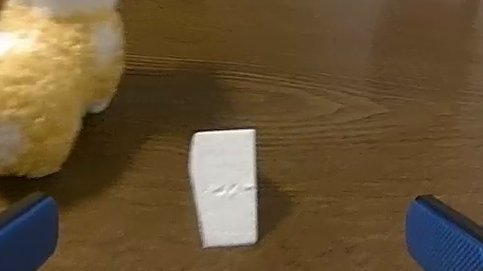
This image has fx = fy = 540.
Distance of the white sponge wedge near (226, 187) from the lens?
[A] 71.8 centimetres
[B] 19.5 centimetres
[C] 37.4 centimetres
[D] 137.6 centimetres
B
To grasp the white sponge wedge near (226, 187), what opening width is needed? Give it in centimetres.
2.5 centimetres
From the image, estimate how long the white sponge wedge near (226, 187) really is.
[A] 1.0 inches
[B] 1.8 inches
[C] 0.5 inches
B
